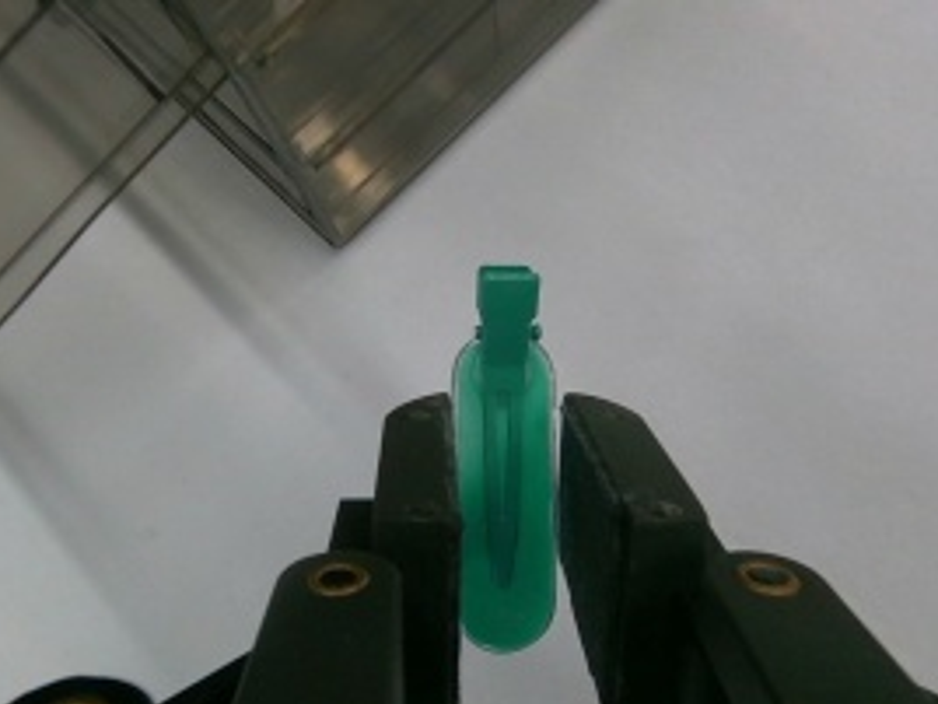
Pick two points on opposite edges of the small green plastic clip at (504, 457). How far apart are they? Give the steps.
True span ≈ 4.7 cm
Endpoints: (501, 267), (509, 652)
Apparent span = √((509 - 501)² + (652 - 267)²) = 385 px
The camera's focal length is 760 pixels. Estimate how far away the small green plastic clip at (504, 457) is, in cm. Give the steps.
Depth = focal length × true span / apparent span = 760 × 4.7 / 385 = 9.3 cm
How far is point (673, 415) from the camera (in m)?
0.177
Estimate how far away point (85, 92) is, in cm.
11.6
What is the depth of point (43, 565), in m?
0.192
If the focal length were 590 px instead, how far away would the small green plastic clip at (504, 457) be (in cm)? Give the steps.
Depth = focal length × true span / apparent span = 590 × 4.7 / 385 = 7.2 cm
